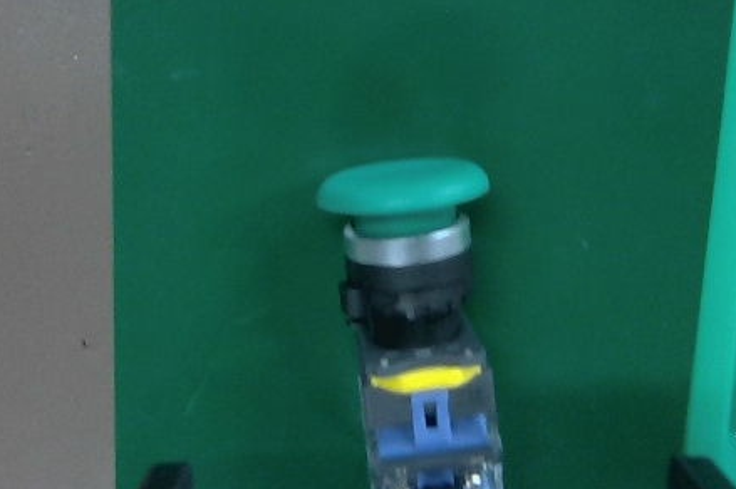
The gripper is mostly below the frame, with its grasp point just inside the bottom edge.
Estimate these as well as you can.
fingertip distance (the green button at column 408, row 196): 6.0 centimeters
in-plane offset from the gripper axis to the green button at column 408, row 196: left 0.4 centimeters, up 5.8 centimeters
